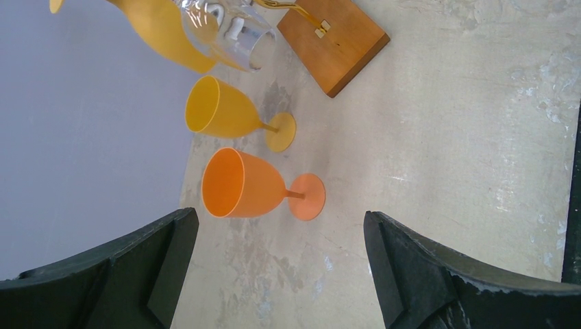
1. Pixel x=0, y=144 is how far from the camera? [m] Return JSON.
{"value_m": 0.490}
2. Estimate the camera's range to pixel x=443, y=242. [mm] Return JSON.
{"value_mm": 334}
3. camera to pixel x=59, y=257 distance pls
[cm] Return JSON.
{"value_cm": 56.1}
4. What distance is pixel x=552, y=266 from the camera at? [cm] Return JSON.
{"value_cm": 27.2}
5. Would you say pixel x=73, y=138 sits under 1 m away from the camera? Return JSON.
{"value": true}
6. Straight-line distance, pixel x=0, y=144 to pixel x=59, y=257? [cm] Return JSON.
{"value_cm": 22.6}
